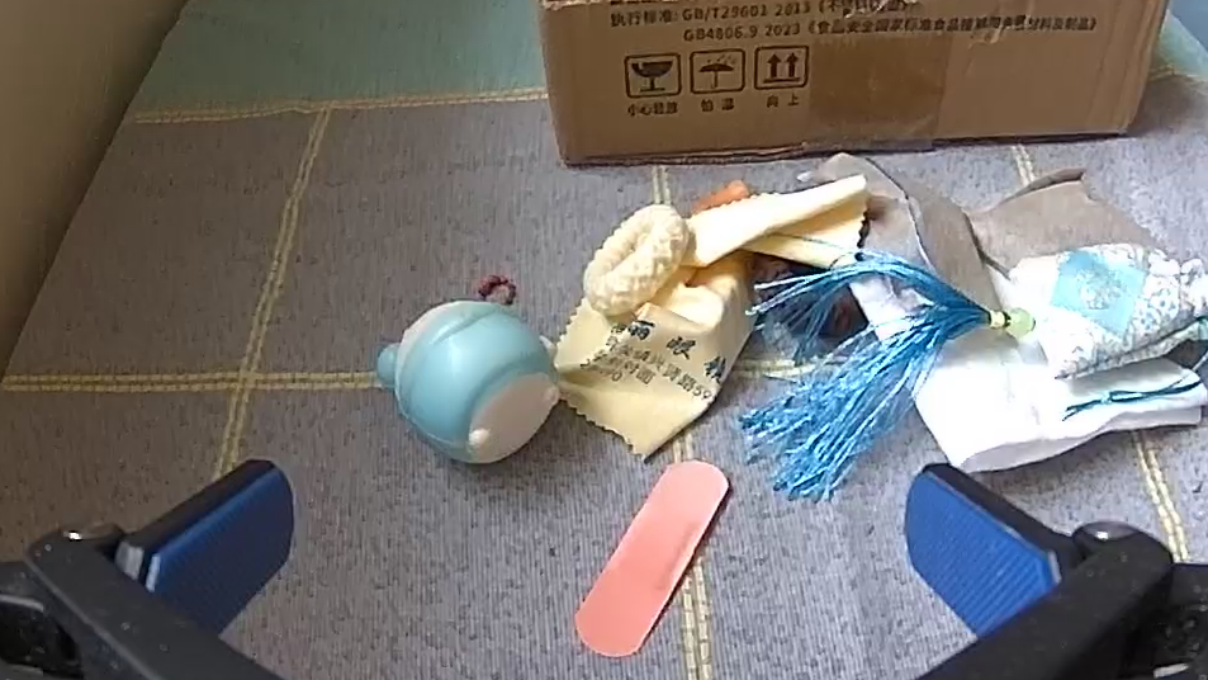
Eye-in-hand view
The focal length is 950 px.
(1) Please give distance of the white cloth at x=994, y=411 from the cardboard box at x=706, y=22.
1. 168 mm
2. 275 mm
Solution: 1
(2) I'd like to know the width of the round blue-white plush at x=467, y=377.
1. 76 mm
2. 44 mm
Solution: 2
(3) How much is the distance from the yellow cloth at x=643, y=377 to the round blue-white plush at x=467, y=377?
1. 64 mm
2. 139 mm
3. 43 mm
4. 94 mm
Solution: 1
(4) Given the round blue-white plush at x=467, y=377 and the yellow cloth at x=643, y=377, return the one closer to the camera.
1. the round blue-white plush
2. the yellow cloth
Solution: 1
